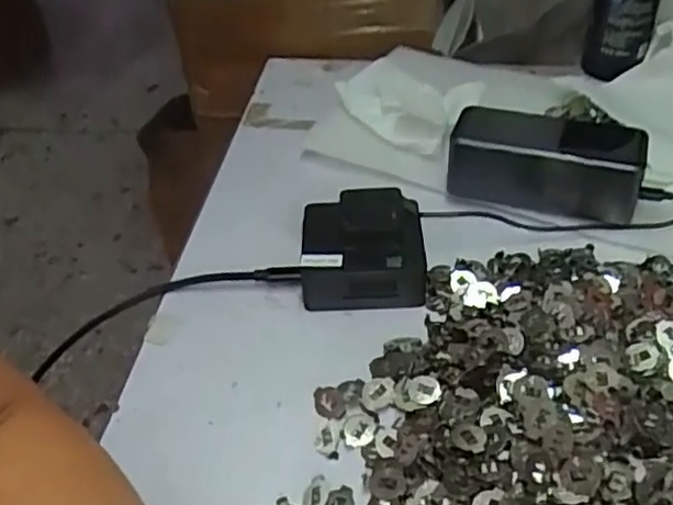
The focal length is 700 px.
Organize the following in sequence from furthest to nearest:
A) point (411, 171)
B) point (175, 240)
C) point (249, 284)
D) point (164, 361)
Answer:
point (175, 240), point (411, 171), point (249, 284), point (164, 361)

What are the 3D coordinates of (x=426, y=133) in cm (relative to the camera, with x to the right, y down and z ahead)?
(6.9, -9.1, 53.0)

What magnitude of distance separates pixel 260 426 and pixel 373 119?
0.950 ft

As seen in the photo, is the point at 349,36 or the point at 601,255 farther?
the point at 349,36

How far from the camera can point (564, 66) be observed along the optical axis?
0.687 m

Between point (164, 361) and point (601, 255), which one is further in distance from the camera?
point (601, 255)

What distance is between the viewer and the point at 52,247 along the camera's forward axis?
5.842ft

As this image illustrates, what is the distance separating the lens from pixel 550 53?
67.3 cm

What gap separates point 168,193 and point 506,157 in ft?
3.807

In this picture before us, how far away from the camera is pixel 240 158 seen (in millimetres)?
655

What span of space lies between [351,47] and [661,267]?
0.421 meters

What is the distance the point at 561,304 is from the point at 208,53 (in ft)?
1.666

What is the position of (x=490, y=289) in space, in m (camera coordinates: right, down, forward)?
(0.095, 0.023, 0.430)

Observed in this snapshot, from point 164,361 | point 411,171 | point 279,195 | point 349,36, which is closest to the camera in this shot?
point 164,361

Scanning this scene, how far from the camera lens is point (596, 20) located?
642mm

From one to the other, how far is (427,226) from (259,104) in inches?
10.50

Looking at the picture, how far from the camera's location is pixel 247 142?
0.632 meters

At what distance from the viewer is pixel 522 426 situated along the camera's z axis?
0.340 metres

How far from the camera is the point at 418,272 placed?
434mm

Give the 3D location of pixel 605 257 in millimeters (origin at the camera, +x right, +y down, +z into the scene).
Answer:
(182, 3, 464)

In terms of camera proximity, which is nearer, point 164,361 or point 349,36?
point 164,361

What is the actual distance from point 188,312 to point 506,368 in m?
0.202

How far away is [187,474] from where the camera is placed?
1.174ft
